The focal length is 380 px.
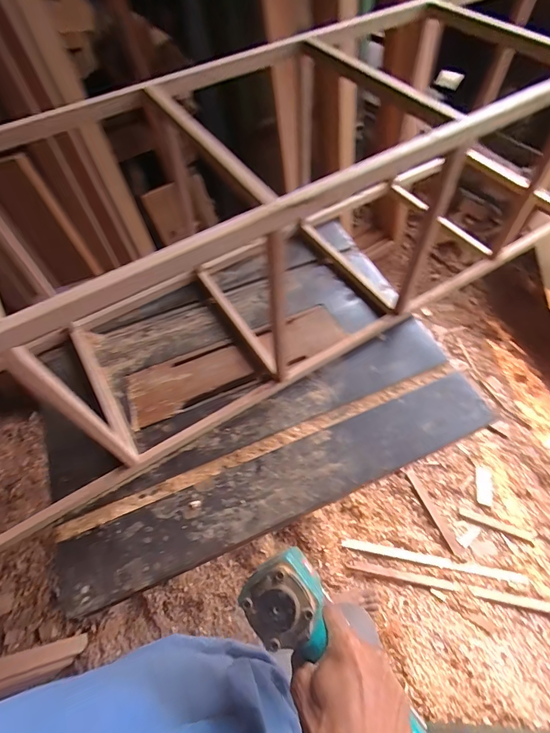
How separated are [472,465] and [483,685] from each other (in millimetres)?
630

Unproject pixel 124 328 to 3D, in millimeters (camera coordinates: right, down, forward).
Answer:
(-343, -86, 859)

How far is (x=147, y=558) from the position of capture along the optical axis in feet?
1.935

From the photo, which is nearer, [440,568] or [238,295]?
[238,295]

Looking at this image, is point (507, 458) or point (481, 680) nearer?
point (481, 680)

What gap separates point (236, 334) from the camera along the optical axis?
805 millimetres

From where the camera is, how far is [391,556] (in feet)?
3.922

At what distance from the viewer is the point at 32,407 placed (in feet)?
4.818

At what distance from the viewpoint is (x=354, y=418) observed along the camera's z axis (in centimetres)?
70.2

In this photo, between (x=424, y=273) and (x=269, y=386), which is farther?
(x=424, y=273)

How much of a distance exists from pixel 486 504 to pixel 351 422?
2.948 ft

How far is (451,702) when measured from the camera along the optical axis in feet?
3.012

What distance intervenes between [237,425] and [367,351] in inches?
12.00

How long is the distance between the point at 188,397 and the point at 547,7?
3.876 ft

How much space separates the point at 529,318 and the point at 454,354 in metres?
0.346

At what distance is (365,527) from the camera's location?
1.256 m

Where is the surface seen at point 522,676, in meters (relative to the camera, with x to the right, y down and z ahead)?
(0.637, 0.799, 0.974)

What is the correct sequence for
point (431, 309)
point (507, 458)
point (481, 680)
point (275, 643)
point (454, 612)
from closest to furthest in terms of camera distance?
point (275, 643) → point (481, 680) → point (454, 612) → point (507, 458) → point (431, 309)

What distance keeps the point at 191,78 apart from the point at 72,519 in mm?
742

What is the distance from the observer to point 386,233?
193.8cm

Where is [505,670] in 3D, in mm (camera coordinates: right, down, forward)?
(594, 786, 975)

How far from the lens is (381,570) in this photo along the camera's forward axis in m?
1.170

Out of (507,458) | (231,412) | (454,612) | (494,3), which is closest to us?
(231,412)
